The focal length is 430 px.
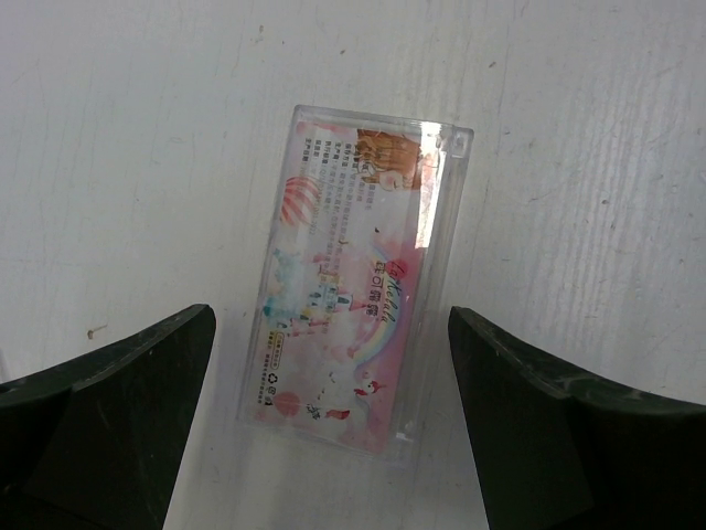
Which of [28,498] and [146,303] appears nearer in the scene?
[28,498]

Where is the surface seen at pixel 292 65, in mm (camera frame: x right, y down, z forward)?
(-20, -78, 166)

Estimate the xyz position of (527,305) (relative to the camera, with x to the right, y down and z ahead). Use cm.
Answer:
(6.4, 1.2, 15.0)

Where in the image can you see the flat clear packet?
[357,289]

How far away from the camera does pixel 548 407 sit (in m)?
0.078

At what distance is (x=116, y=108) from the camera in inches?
7.03

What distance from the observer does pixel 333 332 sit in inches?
5.90

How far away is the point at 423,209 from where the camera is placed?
0.504 feet

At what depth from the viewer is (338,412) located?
0.155 m

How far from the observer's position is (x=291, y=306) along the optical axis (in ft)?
0.513

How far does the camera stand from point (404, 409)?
15.5cm

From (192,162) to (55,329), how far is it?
3.64 inches

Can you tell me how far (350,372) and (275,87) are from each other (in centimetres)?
11.1

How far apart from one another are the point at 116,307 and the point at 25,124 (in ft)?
0.298

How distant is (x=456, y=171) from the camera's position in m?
0.154

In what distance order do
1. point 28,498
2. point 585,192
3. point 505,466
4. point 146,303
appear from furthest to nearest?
point 146,303 → point 585,192 → point 505,466 → point 28,498

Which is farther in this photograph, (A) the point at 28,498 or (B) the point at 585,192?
(B) the point at 585,192

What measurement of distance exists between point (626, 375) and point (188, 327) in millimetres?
143
